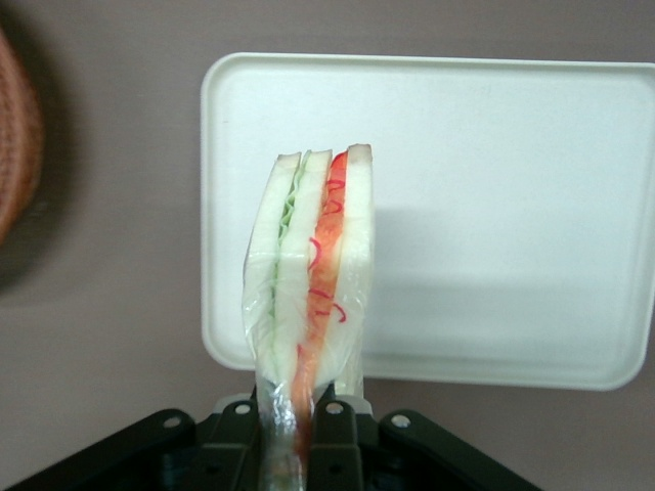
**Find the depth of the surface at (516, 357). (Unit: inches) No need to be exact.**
14 inches

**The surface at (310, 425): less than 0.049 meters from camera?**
no

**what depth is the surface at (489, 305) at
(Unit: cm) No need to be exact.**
34 centimeters

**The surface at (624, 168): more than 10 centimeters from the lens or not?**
yes

